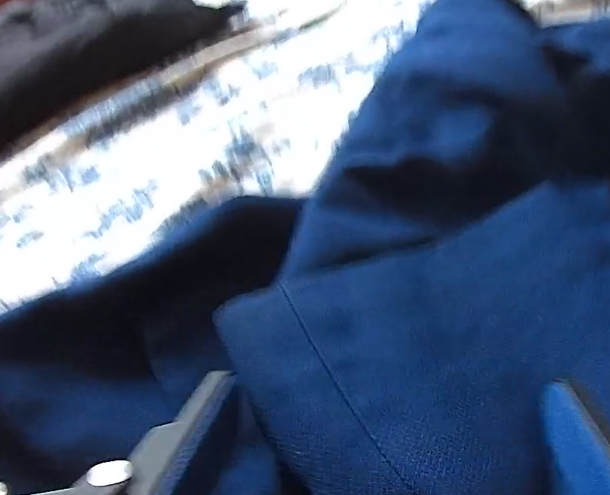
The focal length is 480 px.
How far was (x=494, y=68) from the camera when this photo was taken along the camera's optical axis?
0.635ft

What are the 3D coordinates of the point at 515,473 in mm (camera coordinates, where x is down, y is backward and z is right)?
(56, -97, 49)

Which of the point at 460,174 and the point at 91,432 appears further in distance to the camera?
the point at 460,174

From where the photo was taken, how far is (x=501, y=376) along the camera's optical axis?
0.391 ft

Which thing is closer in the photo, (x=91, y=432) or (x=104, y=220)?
(x=91, y=432)

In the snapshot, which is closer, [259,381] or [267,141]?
[259,381]

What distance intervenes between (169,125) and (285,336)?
0.641 feet

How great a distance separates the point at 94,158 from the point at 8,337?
14.9 centimetres

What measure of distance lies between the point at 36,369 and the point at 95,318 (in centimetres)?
2.9

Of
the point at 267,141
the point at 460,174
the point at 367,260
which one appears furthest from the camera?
the point at 267,141

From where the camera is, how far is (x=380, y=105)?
0.686 ft

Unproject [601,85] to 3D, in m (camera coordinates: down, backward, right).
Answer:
(-0.083, -0.192, 0.144)

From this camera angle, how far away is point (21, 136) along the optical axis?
11.68 inches

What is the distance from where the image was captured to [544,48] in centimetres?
20.4

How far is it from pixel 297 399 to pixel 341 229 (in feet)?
0.220

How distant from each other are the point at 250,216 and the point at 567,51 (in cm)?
17.9

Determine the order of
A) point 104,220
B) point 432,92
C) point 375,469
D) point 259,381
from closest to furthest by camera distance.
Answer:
point 375,469
point 259,381
point 432,92
point 104,220

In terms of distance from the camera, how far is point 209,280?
0.536 feet

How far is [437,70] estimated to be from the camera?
0.651 ft

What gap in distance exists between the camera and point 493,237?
15.7 cm

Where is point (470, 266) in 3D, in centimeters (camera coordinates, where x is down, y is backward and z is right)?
(0.6, -15.0, 5.4)

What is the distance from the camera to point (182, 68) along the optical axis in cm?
31.5

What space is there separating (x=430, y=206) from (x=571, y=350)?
0.249 feet
